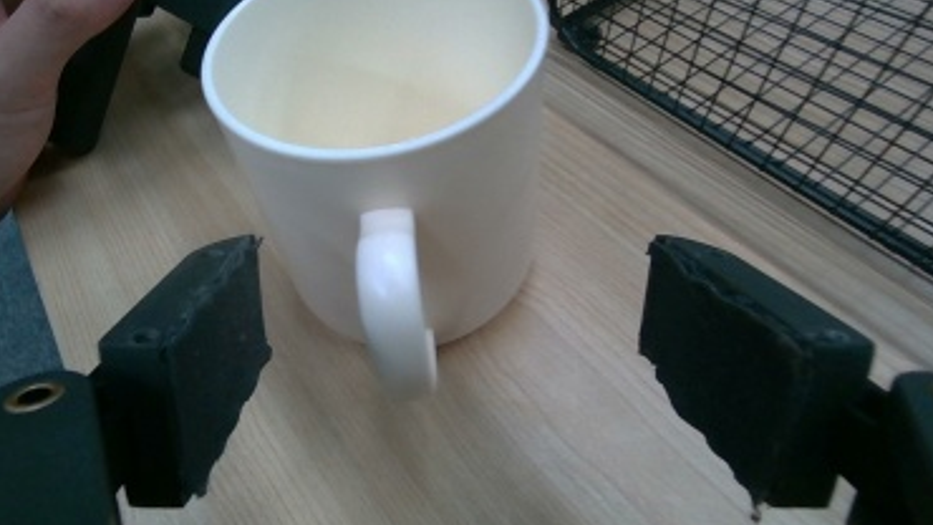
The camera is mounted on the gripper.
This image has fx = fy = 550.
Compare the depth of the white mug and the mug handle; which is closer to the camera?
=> mug handle
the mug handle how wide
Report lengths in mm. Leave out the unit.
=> 11
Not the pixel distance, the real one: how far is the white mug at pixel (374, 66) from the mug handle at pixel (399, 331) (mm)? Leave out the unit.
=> 101
